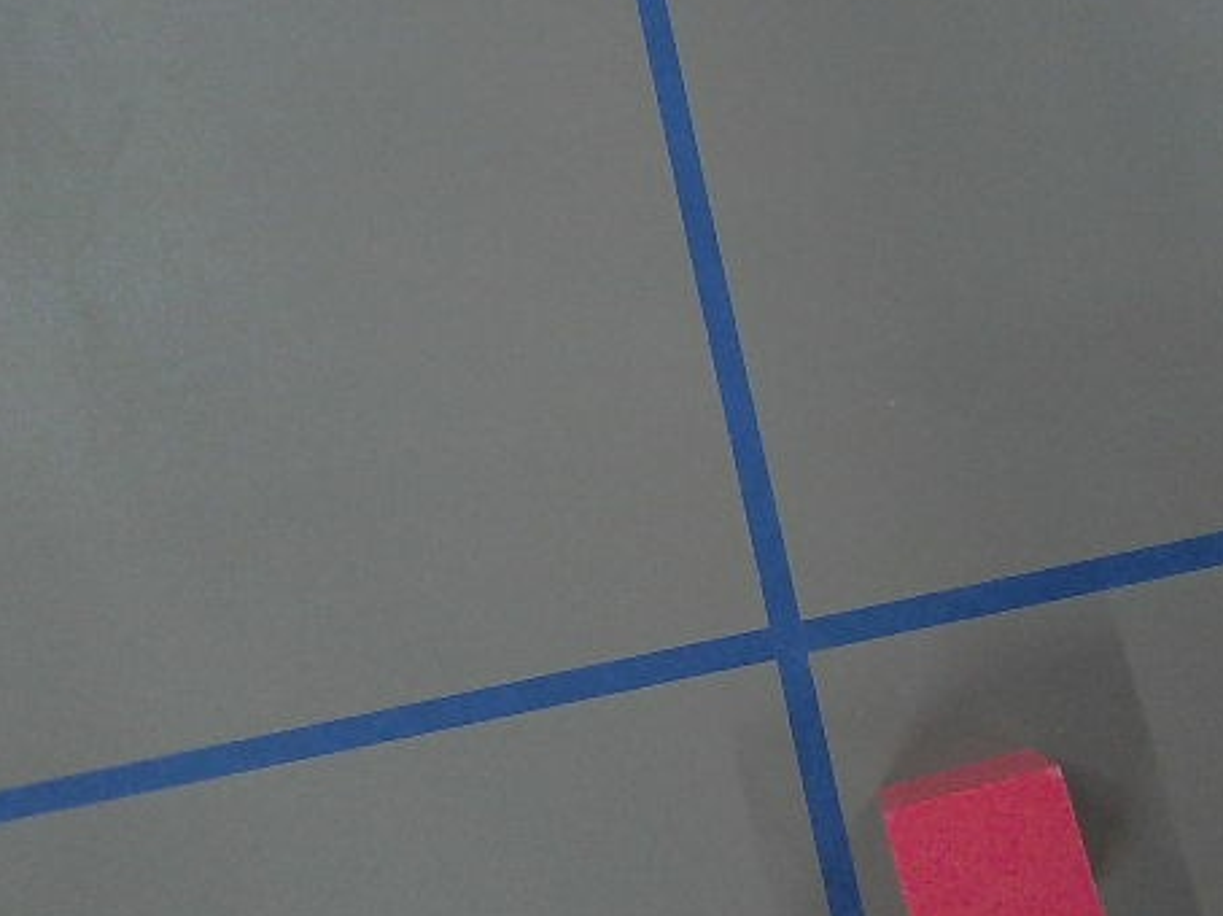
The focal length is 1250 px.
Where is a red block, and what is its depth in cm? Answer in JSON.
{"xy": [987, 849], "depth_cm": 33.2}
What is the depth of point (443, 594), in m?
0.410
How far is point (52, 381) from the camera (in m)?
0.434
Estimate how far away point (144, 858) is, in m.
0.404
